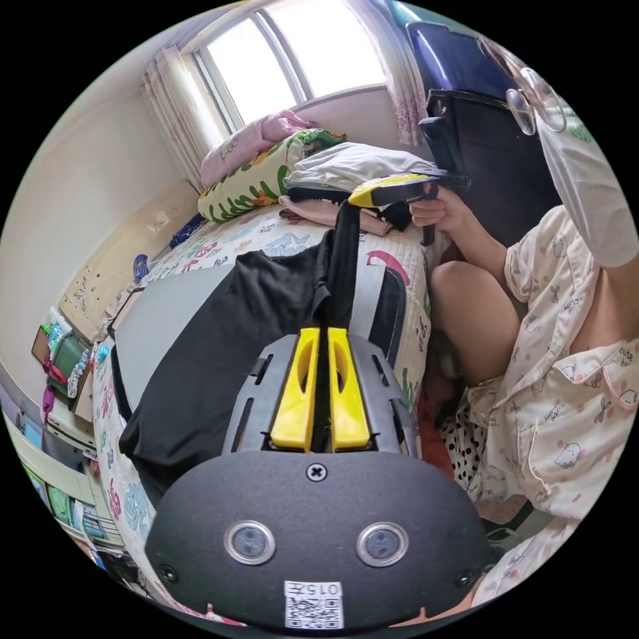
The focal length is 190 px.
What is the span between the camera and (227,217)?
130.9 centimetres

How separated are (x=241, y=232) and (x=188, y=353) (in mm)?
749

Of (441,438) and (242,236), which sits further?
(242,236)

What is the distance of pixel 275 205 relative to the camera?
3.412 feet

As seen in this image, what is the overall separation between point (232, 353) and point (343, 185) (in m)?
0.561

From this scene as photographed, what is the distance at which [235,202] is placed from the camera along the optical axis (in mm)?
1117

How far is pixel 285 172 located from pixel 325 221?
610 millimetres

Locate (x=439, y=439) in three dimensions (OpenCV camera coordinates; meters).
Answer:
(0.374, 0.363, 0.455)

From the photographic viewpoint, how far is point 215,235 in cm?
110.0

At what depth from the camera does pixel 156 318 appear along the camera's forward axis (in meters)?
0.604

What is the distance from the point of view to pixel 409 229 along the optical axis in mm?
478

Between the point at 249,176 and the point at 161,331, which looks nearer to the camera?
the point at 161,331

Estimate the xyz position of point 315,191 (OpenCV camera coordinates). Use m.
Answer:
(-0.020, -0.484, 0.580)

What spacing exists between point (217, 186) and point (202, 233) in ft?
1.703

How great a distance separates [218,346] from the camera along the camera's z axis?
0.349 metres

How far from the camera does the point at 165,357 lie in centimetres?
38.9

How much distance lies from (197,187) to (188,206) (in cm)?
30.9

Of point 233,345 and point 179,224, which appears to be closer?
point 233,345

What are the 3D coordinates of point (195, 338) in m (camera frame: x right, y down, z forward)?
(-0.305, 0.034, 0.392)

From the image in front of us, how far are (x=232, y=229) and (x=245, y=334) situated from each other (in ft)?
3.311

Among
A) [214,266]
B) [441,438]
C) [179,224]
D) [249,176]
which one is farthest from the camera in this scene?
[179,224]

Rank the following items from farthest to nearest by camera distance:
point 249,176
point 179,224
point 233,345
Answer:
point 179,224 → point 249,176 → point 233,345

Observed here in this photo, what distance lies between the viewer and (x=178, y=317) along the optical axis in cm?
50.9
